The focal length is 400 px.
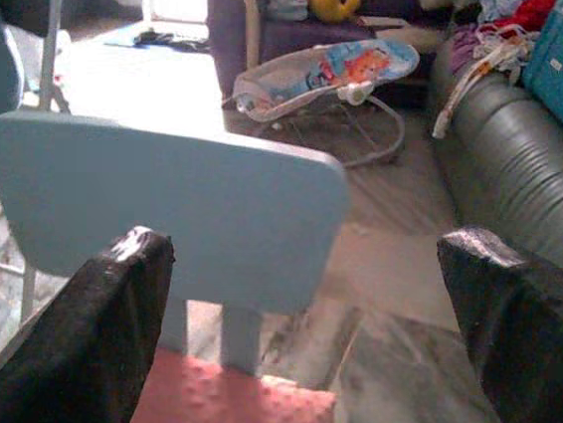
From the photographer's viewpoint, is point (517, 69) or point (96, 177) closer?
point (96, 177)

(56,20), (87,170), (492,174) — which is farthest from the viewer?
(492,174)

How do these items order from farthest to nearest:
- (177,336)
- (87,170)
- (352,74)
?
(352,74) > (177,336) > (87,170)

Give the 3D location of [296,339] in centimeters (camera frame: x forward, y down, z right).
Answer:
(92.2, 29.5, 3.6)

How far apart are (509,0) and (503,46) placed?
0.223 m

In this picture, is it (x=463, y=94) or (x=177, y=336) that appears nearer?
(x=177, y=336)

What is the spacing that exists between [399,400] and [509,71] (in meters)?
0.887

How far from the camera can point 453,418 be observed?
0.819m

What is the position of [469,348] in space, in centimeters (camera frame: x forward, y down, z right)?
(8.9, 3.0, 4.2)

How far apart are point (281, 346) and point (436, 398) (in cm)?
34.3

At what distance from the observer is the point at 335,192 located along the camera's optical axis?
0.364 meters

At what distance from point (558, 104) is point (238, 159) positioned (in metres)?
0.838

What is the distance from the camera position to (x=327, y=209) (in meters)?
0.372

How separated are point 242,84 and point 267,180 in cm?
116.1

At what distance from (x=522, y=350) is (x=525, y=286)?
0.038ft

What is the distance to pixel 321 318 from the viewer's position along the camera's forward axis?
0.968 m

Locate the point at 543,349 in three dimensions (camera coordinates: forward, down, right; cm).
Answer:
(6.6, 2.3, 4.3)

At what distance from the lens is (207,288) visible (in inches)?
17.06

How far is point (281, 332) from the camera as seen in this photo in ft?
3.063

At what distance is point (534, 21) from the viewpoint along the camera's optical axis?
1.132 meters

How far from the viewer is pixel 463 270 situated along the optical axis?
90mm

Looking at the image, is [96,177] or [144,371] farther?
[96,177]

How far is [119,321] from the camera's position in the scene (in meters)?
0.069
